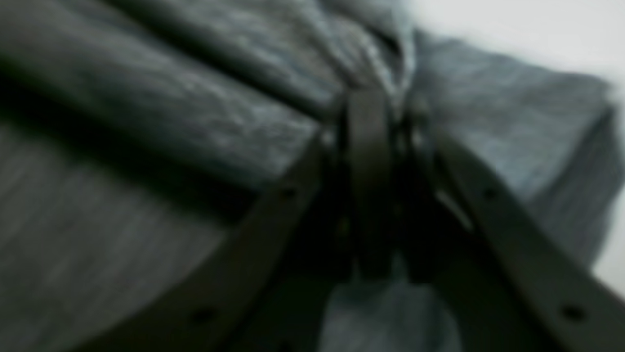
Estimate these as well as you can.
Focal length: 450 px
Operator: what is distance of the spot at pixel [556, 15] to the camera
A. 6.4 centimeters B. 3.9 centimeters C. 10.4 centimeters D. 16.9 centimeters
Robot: D.
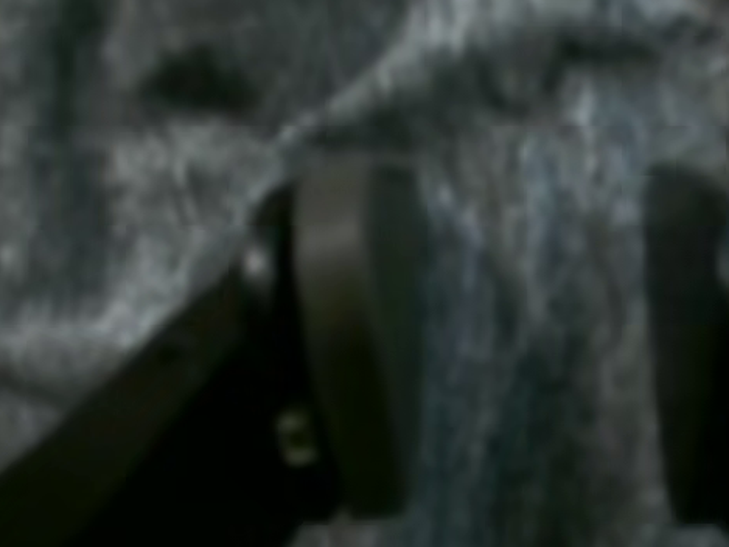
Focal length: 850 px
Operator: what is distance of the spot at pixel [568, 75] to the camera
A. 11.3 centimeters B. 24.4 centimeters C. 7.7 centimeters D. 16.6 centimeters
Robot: A.
